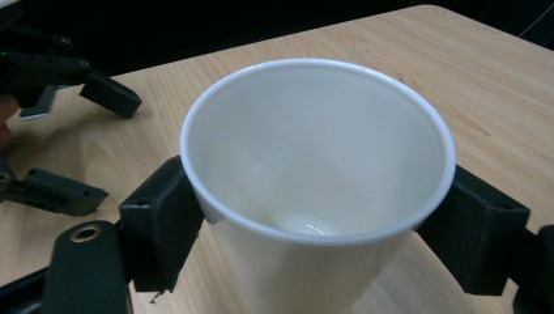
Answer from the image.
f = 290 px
In three-dimensional space, how far apart are the surface at (450,107) and the surface at (363,50) (centimetres)? Reply in plain English.
Answer: Somewhere around 12.0 centimeters.
Q: distance between the surface at (307,56) and the surface at (528,226) (centimetres)? Reply in plain English.
Answer: Roughly 24.0 centimeters.
Estimate how far from the lens the surface at (528,226) is. Report lengths in centimetres. Reply in plain English.
Answer: It's about 16.9 centimeters away.
How much distance separates the camera from the surface at (501,182) (centimetres)? Reply in plain English.
Answer: Roughly 19.3 centimeters.
Which is closest to the camera between the surface at (307,56) and the surface at (450,107)? Reply in plain English.
Answer: The closer one is the surface at (450,107).
Give the depth of the surface at (248,131) relative to the camera. Report lengths in centimetres. Reply in plain English.
Answer: About 9.7 centimeters.
